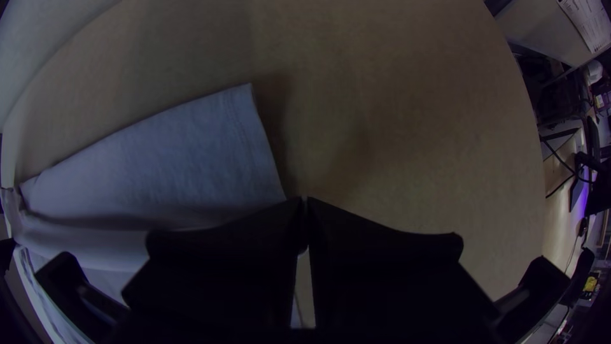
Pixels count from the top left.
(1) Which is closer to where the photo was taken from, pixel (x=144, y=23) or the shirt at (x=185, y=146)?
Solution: the shirt at (x=185, y=146)
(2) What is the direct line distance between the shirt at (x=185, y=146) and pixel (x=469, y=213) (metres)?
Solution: about 0.216 metres
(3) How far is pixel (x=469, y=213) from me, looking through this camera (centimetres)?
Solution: about 13.2 centimetres
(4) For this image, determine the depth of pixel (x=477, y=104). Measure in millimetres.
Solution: about 148 millimetres
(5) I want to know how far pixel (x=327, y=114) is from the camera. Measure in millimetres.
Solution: about 140 millimetres
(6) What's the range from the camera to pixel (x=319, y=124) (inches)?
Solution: about 5.5 inches
